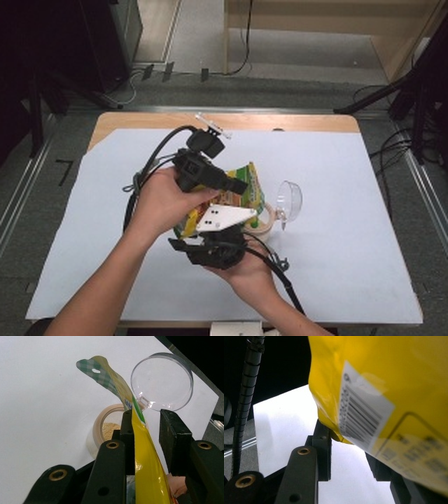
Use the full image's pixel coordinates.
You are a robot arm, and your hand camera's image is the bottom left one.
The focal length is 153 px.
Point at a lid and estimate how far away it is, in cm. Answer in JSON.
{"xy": [162, 381], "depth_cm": 19.7}
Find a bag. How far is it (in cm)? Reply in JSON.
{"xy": [143, 451], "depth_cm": 7.8}
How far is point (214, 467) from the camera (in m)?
0.06
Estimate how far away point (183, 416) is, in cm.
38.3
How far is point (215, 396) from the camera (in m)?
0.46
